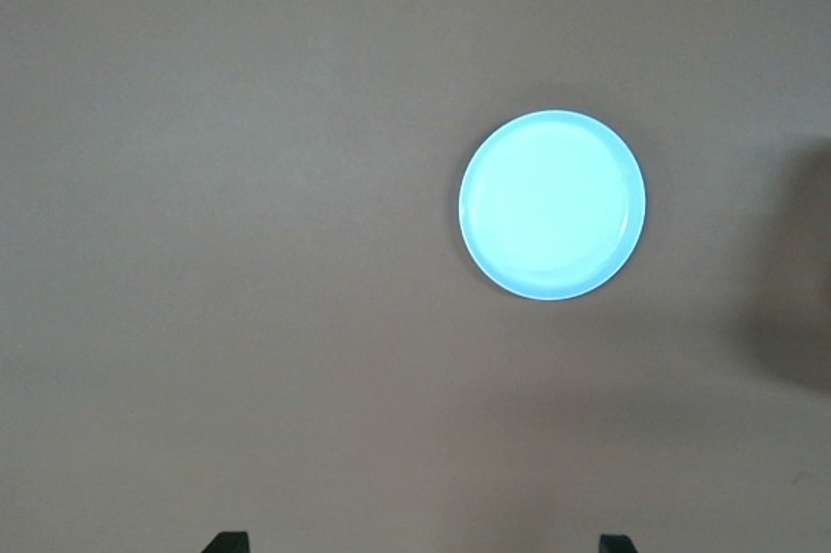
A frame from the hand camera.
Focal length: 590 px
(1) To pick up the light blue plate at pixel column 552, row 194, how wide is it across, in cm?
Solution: About 18.4 centimeters
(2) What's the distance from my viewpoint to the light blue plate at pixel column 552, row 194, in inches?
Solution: About 23.6 inches
